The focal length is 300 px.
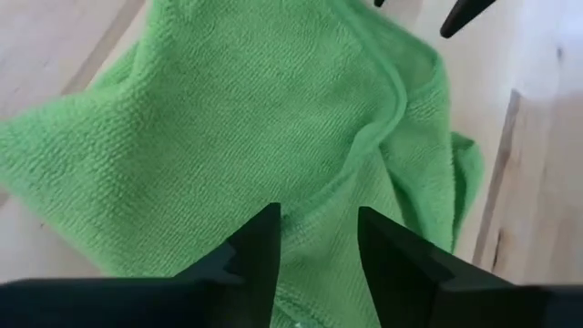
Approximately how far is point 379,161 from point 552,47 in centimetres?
19.5

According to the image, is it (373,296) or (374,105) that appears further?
(374,105)

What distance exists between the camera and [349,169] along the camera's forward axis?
0.426 feet

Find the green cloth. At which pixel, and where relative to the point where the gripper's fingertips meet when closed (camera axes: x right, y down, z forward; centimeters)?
(246, 137), offset (-3.0, -3.1, 1.7)

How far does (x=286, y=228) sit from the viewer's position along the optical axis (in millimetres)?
114

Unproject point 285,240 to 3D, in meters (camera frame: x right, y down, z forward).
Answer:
(-0.002, 0.029, 0.112)

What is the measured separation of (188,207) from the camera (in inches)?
4.51

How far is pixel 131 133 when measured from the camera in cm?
10.5

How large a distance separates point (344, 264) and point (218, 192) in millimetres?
60

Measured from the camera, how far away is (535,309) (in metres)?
0.038

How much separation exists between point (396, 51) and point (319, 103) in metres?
0.050

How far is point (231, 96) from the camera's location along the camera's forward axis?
0.126m

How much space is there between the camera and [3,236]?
102 millimetres

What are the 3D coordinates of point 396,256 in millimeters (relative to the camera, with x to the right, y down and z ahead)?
(27, 23, 74)

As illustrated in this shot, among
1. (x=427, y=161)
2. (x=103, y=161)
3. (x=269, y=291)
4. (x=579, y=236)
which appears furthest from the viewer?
(x=579, y=236)

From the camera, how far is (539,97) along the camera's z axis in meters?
0.207

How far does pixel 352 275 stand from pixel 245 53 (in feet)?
0.347

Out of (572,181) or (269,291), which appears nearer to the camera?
(269,291)
